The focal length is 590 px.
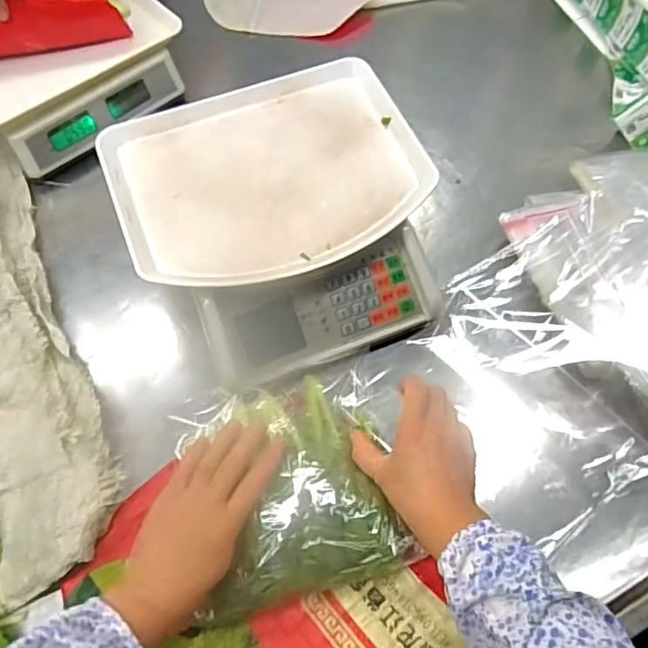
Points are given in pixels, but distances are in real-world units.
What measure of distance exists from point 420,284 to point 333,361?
118 millimetres

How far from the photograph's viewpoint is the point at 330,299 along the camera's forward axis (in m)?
0.589

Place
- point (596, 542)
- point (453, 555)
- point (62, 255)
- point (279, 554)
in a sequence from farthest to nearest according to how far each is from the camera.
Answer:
point (62, 255)
point (596, 542)
point (279, 554)
point (453, 555)

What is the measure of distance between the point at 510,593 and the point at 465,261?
37.9cm

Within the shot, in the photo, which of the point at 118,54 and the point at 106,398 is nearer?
the point at 106,398

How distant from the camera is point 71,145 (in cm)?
72.8

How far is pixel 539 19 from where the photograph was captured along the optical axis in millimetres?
953

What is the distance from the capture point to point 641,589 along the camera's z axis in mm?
512

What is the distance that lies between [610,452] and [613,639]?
0.224m

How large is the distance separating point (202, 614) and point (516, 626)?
0.246 meters

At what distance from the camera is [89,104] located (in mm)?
719

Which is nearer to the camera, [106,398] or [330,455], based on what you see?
[330,455]

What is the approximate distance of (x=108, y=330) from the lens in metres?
0.632

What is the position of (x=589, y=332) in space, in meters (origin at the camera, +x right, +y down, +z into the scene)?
(0.265, 0.008, 0.590)

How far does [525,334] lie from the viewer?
592 millimetres

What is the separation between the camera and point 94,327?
2.077ft

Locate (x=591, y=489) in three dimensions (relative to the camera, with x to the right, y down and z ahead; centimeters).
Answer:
(25.2, 15.6, 55.6)

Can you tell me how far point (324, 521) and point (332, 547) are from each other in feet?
0.071

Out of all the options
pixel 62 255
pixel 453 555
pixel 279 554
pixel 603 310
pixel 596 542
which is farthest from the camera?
pixel 62 255

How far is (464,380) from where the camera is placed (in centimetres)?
62.5

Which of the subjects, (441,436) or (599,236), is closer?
(441,436)

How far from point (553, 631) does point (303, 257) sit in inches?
13.62

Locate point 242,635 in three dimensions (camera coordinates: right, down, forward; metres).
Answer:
(-0.068, 0.260, 0.494)
